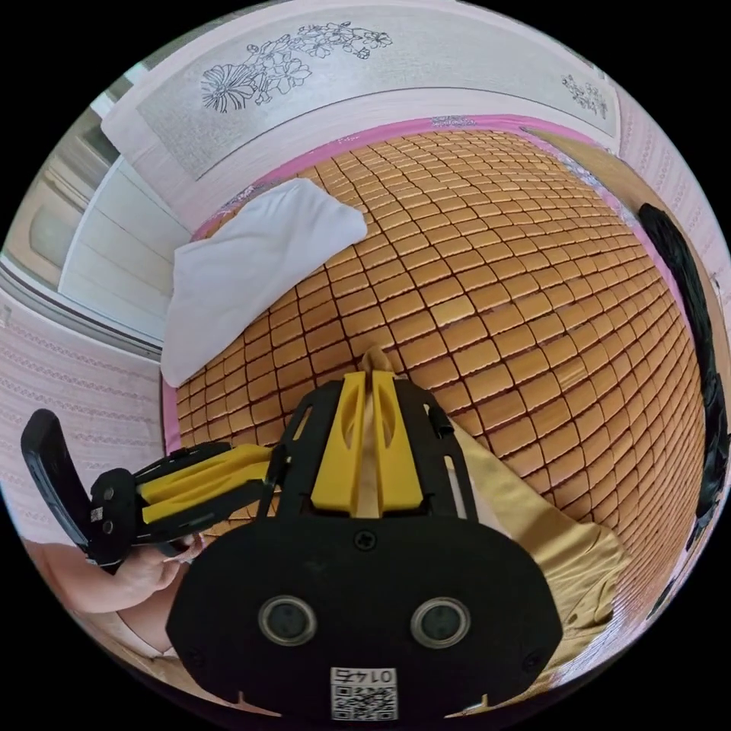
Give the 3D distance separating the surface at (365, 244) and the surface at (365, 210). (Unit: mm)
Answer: That's roughly 65 mm.
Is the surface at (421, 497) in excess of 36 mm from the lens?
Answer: yes
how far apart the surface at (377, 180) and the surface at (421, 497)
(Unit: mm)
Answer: Best guess: 359 mm.
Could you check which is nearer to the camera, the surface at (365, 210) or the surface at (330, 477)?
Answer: It's the surface at (330, 477).
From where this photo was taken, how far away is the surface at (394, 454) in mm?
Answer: I'd say 73 mm.
